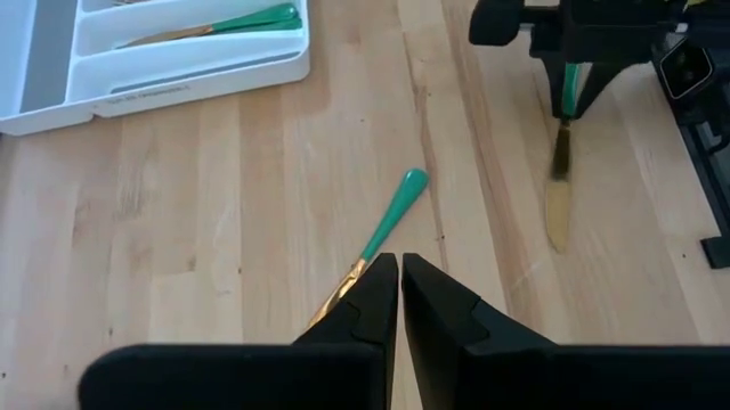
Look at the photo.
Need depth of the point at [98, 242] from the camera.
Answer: 0.379 m
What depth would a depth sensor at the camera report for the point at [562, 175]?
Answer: 0.335 m
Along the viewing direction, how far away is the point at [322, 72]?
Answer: 0.401 m
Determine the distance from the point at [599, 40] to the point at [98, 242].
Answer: 0.479 m
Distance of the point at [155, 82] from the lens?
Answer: 0.418 m
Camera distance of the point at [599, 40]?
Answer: 0.248 m
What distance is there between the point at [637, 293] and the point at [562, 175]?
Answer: 0.114 m
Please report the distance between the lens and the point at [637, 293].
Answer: 0.301 m
